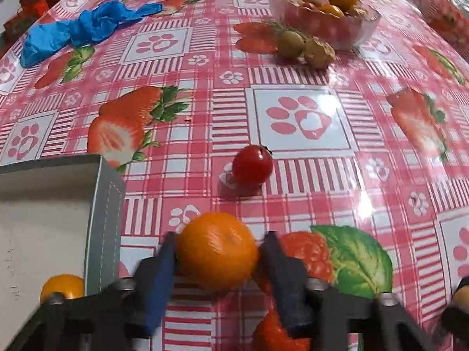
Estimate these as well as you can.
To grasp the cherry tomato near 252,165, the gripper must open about 2.2 cm.
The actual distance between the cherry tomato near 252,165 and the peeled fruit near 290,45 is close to 13.5 cm.
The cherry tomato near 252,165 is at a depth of 13.2 cm.
